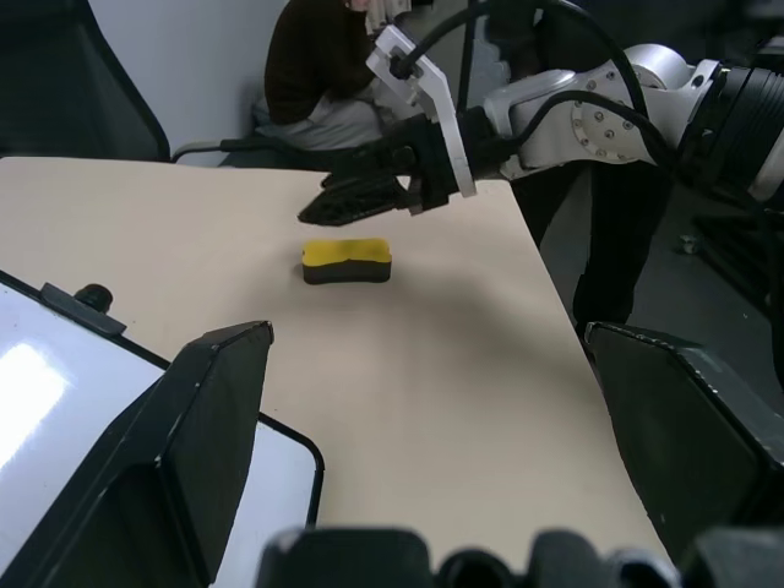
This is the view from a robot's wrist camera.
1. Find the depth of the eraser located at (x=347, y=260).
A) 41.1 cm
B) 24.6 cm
A) 41.1 cm
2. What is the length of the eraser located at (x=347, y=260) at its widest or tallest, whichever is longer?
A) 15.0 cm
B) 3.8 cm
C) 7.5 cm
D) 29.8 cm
C) 7.5 cm
